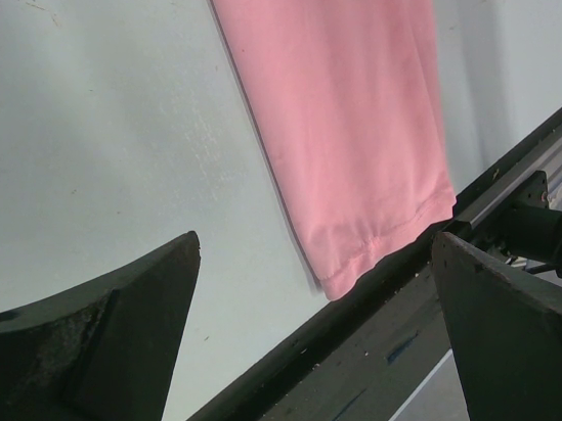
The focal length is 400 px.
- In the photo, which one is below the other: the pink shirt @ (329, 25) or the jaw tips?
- The jaw tips.
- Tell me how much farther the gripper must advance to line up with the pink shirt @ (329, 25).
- 0.196 m.
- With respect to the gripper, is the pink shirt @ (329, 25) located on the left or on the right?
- Right.
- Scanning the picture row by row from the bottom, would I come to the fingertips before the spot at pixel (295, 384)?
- No.
